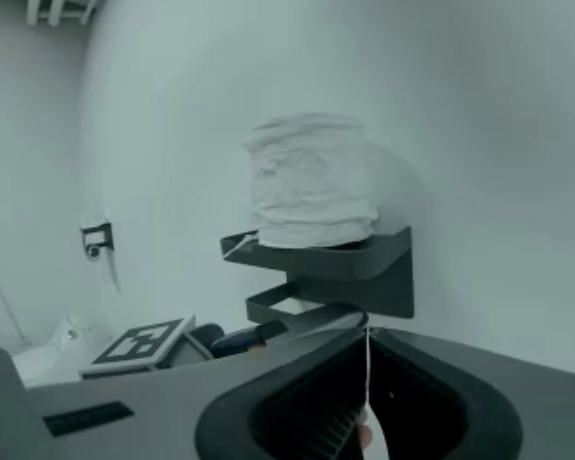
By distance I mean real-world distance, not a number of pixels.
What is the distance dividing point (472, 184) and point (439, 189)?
2.9 centimetres

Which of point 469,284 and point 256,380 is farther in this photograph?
point 469,284

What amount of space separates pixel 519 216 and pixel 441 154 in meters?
0.085

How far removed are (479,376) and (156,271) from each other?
2.424 ft

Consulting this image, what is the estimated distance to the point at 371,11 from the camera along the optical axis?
208 millimetres

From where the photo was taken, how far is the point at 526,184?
14.5 centimetres

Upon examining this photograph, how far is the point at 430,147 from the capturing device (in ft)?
0.640

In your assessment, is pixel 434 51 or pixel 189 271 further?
pixel 189 271

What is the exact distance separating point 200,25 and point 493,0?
1.640 feet

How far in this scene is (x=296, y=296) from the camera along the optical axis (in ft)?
1.106

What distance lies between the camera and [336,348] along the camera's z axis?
92 millimetres

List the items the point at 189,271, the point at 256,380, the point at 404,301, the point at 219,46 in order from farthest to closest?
the point at 189,271 → the point at 219,46 → the point at 404,301 → the point at 256,380

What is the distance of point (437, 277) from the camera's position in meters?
0.212

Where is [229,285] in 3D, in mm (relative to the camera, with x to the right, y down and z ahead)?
(-94, 90, 447)

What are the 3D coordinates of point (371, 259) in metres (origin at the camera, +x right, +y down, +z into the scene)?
(0.054, 0.021, 0.169)

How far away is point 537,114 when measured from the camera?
0.128 metres

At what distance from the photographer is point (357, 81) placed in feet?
0.764

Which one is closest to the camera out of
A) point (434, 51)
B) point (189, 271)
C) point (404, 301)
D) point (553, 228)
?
point (553, 228)

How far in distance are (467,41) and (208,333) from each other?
31.2cm

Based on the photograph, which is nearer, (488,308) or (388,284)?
(488,308)

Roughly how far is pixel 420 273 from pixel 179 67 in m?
0.574

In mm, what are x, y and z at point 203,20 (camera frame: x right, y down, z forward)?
(-184, -378, 424)

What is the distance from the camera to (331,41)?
0.808 ft
